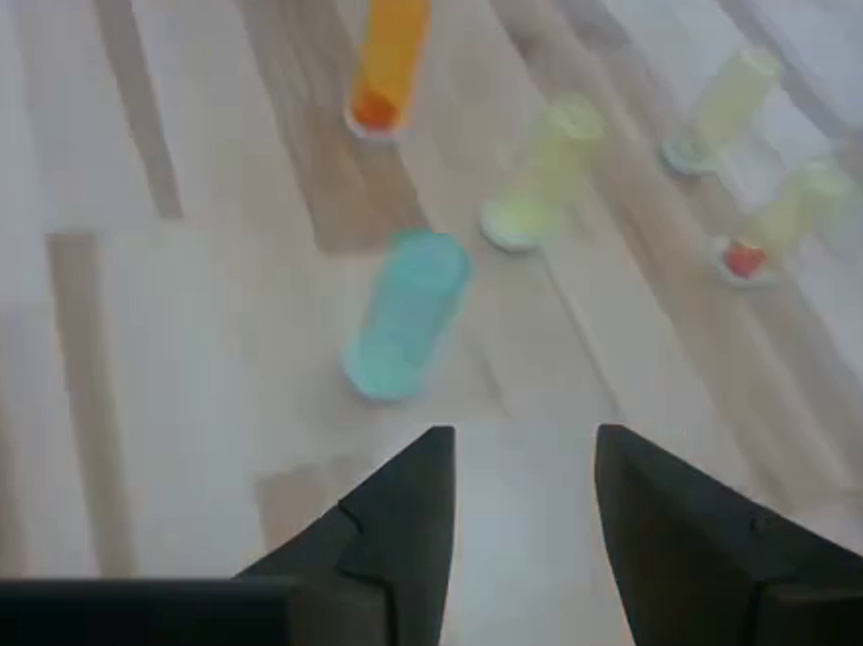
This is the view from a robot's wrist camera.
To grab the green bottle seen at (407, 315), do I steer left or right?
left
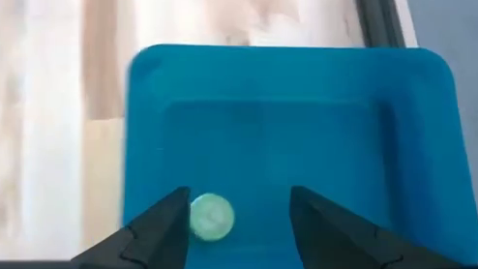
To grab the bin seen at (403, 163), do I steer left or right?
right
